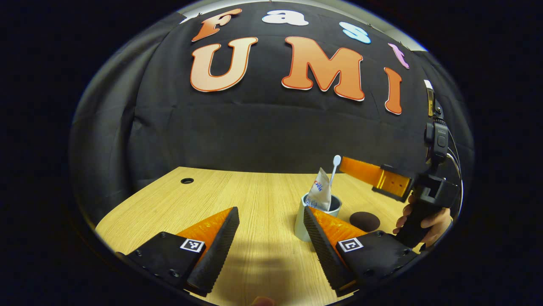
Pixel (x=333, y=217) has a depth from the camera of 113 mm.
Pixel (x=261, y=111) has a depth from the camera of 517 mm.
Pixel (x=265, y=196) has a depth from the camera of 443 mm.
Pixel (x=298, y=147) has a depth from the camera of 577 mm.
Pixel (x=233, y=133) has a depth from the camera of 551 mm.
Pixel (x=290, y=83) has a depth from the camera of 466 mm.
